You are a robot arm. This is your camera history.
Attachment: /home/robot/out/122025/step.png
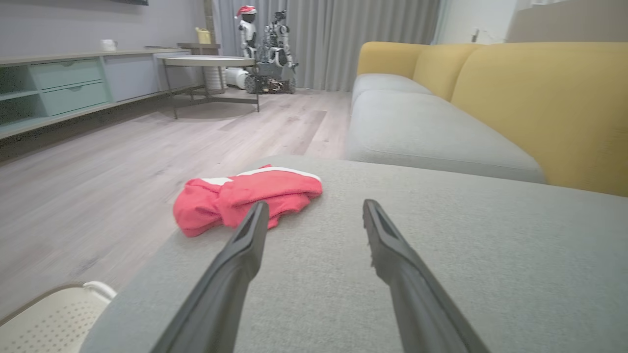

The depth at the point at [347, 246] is 29.7cm.
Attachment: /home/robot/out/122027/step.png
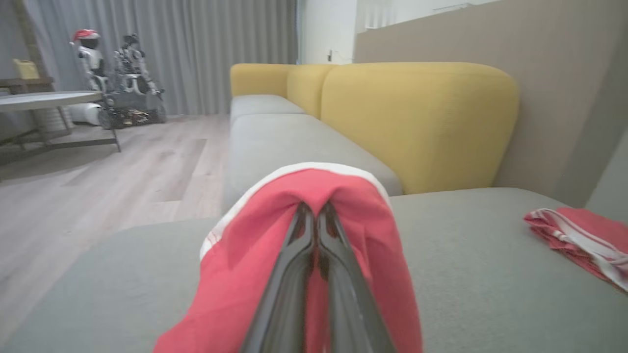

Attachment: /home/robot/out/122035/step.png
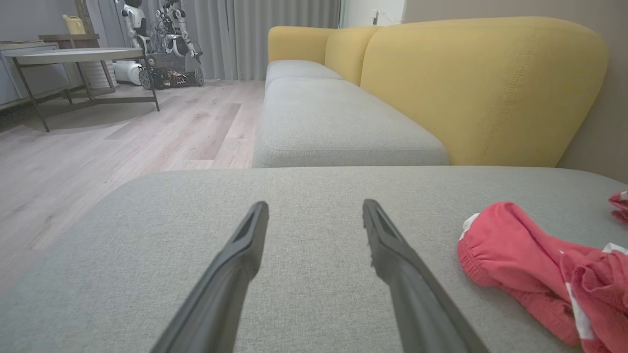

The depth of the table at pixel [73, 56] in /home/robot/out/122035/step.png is 141.6cm.
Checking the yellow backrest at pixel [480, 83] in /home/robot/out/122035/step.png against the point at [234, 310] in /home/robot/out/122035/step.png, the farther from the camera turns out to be the yellow backrest at pixel [480, 83] in /home/robot/out/122035/step.png.
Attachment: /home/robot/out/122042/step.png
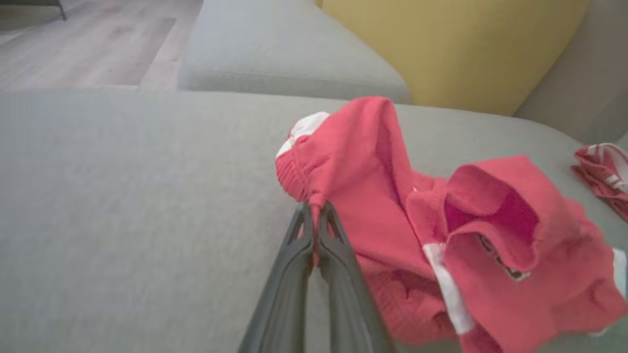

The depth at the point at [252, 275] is 15.1cm.
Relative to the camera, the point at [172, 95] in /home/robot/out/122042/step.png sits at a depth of 29.6cm.
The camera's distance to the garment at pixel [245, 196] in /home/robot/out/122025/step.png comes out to 30.8cm.
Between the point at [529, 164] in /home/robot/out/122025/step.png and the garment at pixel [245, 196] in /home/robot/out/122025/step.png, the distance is 81.1cm.
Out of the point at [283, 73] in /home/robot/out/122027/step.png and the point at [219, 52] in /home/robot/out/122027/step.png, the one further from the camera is the point at [219, 52] in /home/robot/out/122027/step.png.
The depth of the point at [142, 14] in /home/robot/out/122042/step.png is 174.1cm.
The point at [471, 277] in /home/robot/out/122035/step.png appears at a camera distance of 22.6cm.
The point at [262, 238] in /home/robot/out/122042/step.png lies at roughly 16.9cm from the camera.
